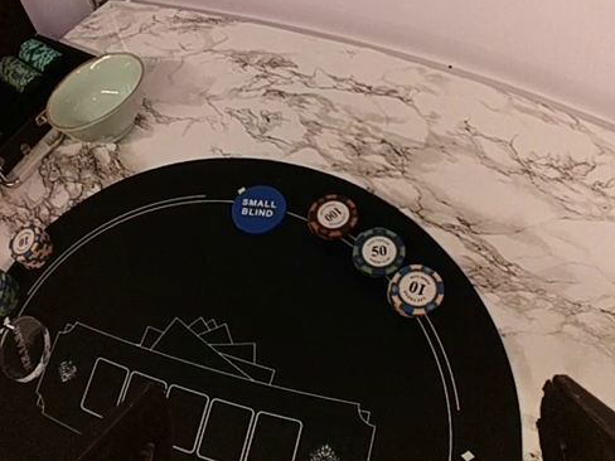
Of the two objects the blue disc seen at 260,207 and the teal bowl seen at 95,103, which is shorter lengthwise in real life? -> the blue disc
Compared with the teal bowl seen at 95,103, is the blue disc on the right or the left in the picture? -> right
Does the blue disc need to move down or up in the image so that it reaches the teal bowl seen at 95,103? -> up
